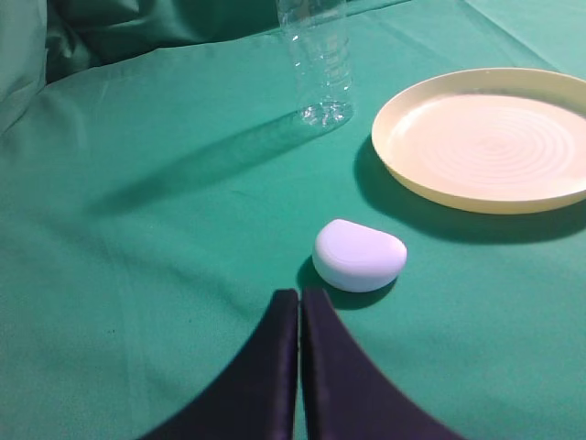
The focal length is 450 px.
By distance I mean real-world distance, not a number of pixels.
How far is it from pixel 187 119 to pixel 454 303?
14.49 inches

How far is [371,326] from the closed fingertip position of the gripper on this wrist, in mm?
156

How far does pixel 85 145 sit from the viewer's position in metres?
0.522

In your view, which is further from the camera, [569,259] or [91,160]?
[91,160]

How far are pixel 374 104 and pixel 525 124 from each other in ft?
0.456

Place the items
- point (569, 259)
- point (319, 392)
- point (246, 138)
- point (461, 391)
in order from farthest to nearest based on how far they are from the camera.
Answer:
1. point (246, 138)
2. point (569, 259)
3. point (461, 391)
4. point (319, 392)

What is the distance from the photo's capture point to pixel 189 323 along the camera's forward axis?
301 millimetres

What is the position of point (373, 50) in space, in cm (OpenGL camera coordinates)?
(9.5, 18.3, -53.9)

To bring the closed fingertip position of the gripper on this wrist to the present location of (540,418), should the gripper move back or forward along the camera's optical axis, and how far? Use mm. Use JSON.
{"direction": "forward", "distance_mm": 87}

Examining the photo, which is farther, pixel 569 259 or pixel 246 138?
pixel 246 138

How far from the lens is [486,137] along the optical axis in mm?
365

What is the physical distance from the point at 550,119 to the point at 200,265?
0.297 m

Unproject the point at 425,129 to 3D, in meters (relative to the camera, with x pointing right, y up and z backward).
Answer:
(0.114, 0.065, -0.391)

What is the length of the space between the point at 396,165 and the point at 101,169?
30.7 centimetres

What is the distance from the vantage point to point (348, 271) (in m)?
0.269

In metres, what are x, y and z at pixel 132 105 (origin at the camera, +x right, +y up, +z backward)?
(-0.203, 0.125, -0.572)

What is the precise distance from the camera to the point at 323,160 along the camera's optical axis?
0.399m

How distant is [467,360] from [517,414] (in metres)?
0.033

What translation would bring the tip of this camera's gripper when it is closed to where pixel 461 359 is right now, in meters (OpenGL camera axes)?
(0.086, -0.049, -0.118)

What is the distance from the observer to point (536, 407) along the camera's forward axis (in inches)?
8.34

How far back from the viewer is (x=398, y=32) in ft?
1.830

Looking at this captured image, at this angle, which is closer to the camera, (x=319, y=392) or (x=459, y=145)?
(x=319, y=392)

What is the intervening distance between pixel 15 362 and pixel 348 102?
34.8 centimetres

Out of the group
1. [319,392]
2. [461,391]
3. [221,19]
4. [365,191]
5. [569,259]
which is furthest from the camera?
[221,19]

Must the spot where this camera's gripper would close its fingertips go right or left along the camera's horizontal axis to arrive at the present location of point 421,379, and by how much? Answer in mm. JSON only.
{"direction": "right", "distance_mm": 65}

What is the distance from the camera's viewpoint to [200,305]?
0.310 meters

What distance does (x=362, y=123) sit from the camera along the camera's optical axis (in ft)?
1.409
